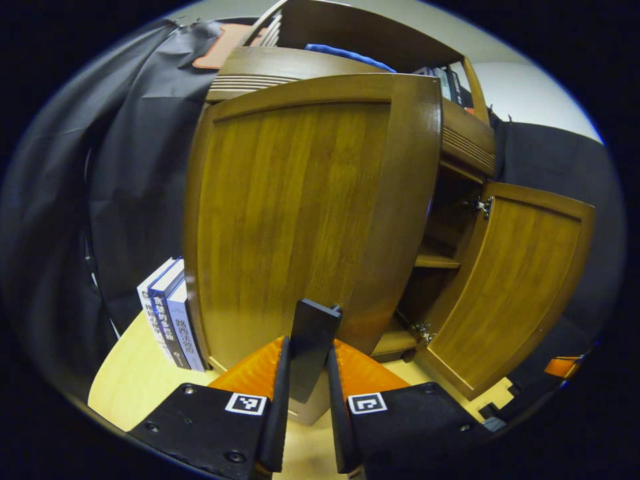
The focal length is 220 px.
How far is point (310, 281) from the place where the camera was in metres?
0.152

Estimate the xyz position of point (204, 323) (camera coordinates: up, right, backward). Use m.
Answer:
(-0.164, -0.197, -0.302)

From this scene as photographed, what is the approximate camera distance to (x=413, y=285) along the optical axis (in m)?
0.572

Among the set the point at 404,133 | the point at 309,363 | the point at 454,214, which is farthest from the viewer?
the point at 454,214

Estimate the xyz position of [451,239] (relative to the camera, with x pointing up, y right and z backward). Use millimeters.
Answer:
(2, 315, -442)

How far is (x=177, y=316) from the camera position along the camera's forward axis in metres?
0.306

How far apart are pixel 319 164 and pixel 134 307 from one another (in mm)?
784

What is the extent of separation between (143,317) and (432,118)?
0.798m

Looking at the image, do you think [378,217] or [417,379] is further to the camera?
[417,379]

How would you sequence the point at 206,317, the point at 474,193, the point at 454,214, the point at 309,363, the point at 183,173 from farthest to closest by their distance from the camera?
the point at 183,173 > the point at 454,214 > the point at 474,193 > the point at 206,317 > the point at 309,363

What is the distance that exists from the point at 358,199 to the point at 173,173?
60.4cm

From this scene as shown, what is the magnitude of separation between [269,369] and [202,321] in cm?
28.4

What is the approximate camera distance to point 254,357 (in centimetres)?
10.2

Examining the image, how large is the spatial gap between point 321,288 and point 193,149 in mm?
255

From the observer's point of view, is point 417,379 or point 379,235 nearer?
point 379,235

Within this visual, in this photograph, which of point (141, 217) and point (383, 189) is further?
point (141, 217)

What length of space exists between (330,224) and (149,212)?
604 mm

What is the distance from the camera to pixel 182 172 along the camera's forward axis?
50.1 cm

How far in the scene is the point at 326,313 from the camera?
0.391 ft

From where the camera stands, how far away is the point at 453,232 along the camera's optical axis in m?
0.438

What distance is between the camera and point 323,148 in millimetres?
131

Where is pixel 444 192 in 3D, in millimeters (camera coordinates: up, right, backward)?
(138, 318, -467)

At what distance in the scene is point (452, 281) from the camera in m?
0.424
